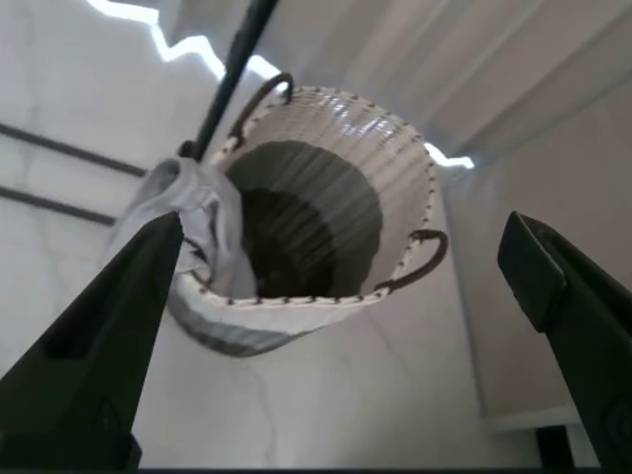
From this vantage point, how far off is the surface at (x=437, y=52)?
It's about 1.26 meters away.

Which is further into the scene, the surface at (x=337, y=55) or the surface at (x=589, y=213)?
The surface at (x=337, y=55) is farther.

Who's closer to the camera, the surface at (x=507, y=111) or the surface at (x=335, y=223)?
The surface at (x=335, y=223) is closer.

